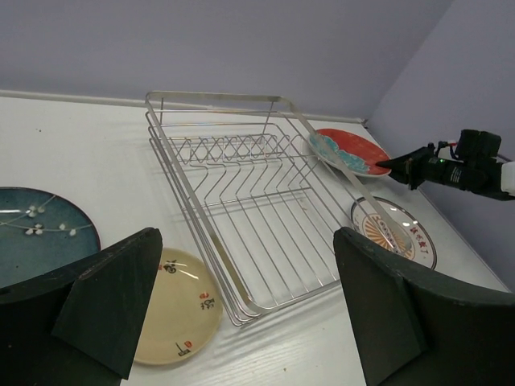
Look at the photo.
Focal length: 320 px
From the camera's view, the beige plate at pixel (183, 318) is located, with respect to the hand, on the left.
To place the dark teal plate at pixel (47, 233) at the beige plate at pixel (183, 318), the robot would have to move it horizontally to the right in the image.
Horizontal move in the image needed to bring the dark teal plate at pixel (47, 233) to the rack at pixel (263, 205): right.
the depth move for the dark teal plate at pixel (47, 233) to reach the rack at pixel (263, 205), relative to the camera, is farther
